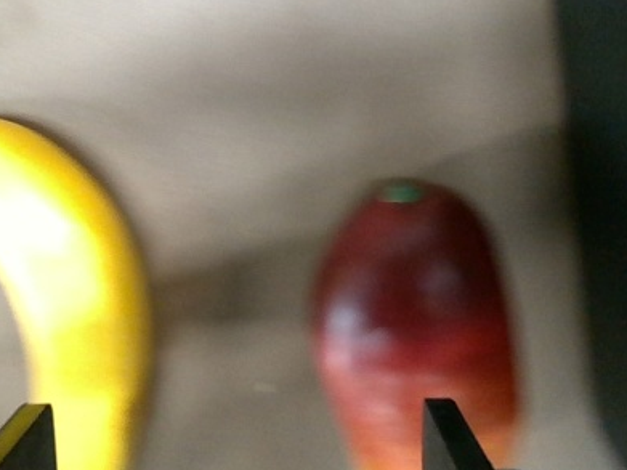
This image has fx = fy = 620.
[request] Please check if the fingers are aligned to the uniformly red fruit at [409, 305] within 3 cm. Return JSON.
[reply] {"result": false}
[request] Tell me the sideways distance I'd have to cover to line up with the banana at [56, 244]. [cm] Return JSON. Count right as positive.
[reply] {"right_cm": -5.9}
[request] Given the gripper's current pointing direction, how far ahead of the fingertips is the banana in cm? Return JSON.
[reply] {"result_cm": 3.2}
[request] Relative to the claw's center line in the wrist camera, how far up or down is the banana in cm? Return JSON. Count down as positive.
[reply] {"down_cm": -4.0}
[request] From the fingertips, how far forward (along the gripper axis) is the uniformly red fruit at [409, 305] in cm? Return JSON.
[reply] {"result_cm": 1.2}
